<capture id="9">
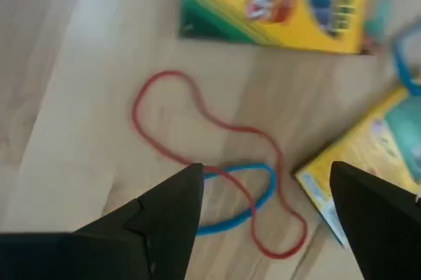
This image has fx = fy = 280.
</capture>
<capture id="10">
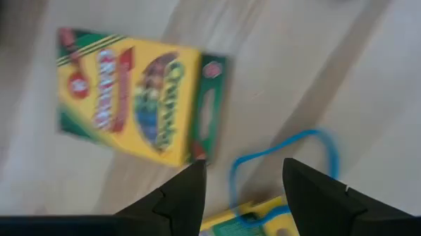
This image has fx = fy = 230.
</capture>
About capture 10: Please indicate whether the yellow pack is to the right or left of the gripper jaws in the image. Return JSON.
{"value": "left"}
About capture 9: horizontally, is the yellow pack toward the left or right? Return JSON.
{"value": "right"}
